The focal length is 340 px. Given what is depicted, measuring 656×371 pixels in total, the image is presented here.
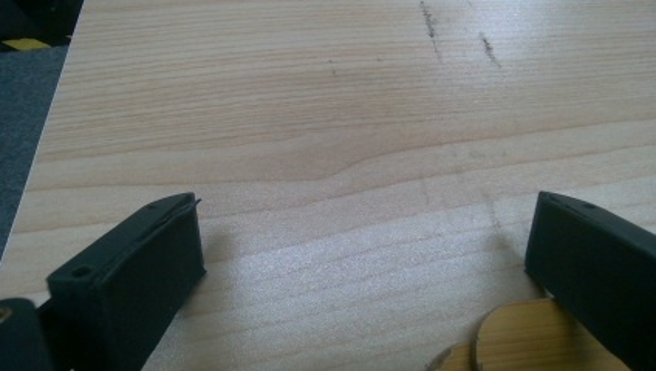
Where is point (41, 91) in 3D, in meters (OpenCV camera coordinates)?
(-0.817, -0.265, 0.948)

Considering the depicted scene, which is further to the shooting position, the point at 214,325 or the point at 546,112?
the point at 546,112

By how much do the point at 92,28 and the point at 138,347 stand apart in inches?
5.54

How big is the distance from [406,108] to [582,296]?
0.076m

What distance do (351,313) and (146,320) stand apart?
5.0 cm

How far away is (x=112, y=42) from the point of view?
5.40 inches

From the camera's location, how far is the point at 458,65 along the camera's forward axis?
5.13 inches

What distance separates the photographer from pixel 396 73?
129 millimetres

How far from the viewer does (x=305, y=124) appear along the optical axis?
0.118 meters

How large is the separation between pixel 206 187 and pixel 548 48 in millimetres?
142

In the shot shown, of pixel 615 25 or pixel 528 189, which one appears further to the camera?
pixel 615 25

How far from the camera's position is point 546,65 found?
130mm

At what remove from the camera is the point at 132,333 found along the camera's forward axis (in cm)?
6.0

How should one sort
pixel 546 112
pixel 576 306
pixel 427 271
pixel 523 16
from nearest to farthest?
pixel 576 306 → pixel 427 271 → pixel 546 112 → pixel 523 16

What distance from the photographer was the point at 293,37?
13.8 centimetres

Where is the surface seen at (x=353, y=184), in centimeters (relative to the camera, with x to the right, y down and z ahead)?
(0.8, 0.0, 10.7)

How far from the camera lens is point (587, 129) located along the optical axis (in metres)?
0.116
